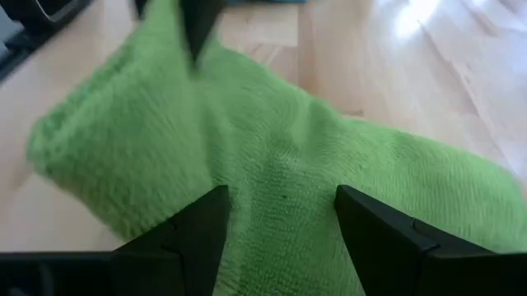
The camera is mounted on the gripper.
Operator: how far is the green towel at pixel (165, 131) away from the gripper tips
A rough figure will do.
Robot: 5 centimetres
